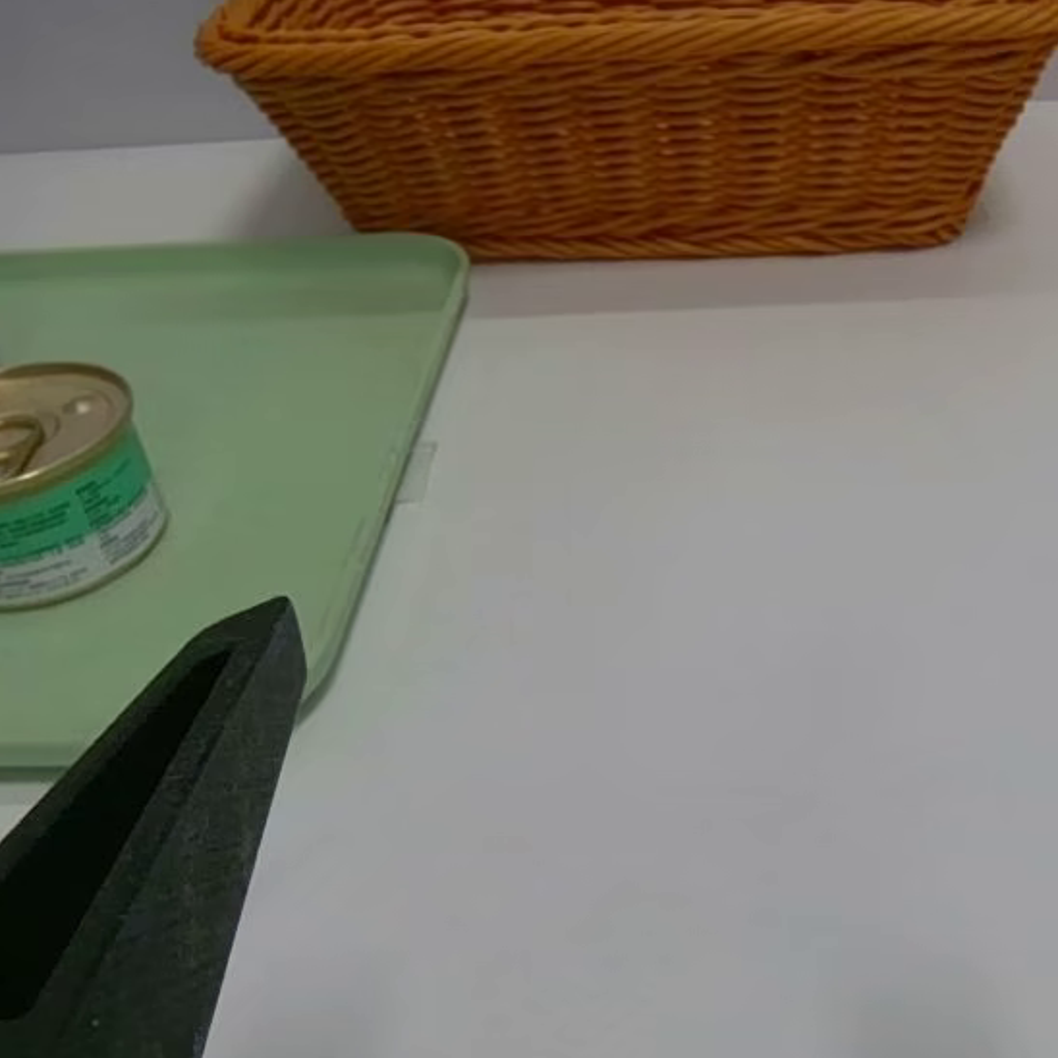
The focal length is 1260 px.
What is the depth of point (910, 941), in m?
0.23
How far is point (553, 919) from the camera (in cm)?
23.4
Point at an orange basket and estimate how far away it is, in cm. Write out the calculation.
Pixel: (638, 124)
Edge pixels: (273, 125), (1014, 125)
Apparent size = 1014 - 273 = 741 px
Physical size ≈ 24.5 cm
Depth = focal length · physical size / apparent size = 1260 · 24.5 / 741 = 41.7 cm
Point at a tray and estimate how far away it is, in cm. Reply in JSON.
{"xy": [273, 377], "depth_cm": 39.9}
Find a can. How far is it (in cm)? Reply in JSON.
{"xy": [14, 485], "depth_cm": 29.1}
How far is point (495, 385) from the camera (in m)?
0.39
